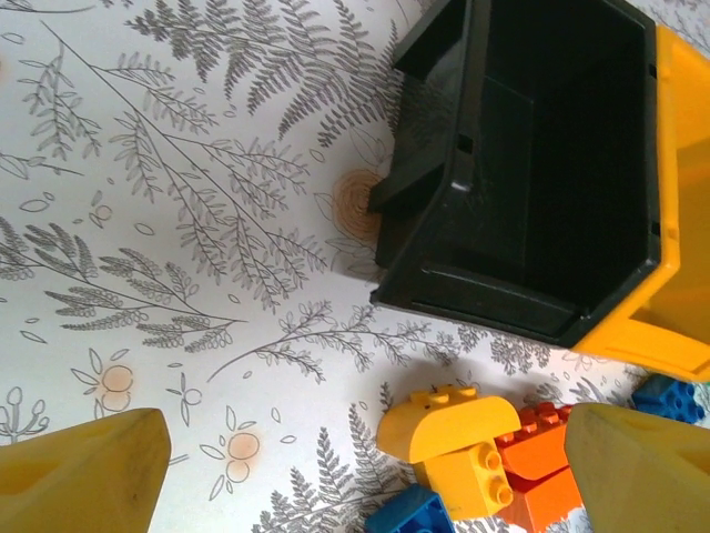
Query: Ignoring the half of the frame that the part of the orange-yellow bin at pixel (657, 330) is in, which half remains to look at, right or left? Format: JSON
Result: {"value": "left"}
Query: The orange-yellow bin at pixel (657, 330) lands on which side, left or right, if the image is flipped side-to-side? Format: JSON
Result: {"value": "left"}
